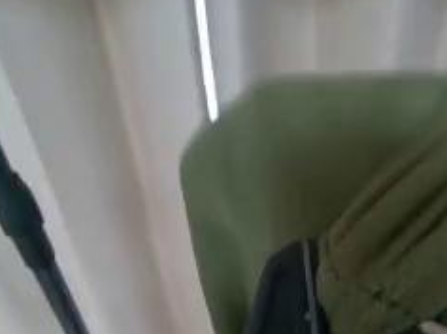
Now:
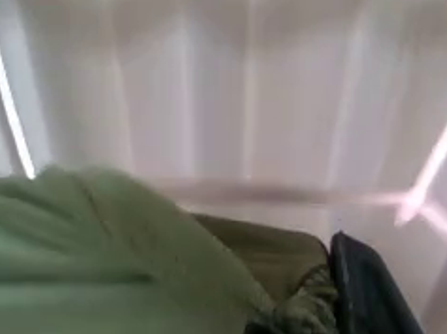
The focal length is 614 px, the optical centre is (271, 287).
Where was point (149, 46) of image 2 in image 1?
[349, 4]
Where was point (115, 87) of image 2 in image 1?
[309, 48]
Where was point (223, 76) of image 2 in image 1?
[420, 37]
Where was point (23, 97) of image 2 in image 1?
[218, 56]
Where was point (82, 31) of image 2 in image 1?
out of view
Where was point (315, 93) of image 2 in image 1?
out of view
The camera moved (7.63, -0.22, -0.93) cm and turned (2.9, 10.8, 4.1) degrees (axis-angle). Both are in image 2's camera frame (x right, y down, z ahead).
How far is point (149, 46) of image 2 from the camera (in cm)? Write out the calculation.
Same point in image 1: (349, 4)
Lens distortion: small
With the camera's turn undone = (349, 4) rotated by (-2.9, -10.8, -4.1) degrees = (214, 41)
Parallax in x = 214 - 149 = 65 px
Pixels from centre = 214 - 271 = -57 px
Depth = (focal length · move right - pixels from centre · move ahead) / parallax = (614 · 7.63 - (-57) · (-0.93)) / 65 = (4684.82 - 53.01) / 65 = 4631.81 / 65 = 71.3 cm
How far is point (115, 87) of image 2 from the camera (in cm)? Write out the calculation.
Same point in image 1: (309, 48)
Lens distortion: small
With the camera's turn undone = (309, 48) rotated by (-2.9, -10.8, -4.1) degrees = (177, 83)
Parallax in x = 177 - 115 = 62 px
Pixels from centre = 177 - 271 = -94 px
Depth = (focal length · move right - pixels from centre · move ahead) / parallax = (614 · 7.63 - (-94) · (-0.93)) / 62 = (4684.82 - 87.42) / 62 = 4597.4 / 62 = 74.2 cm
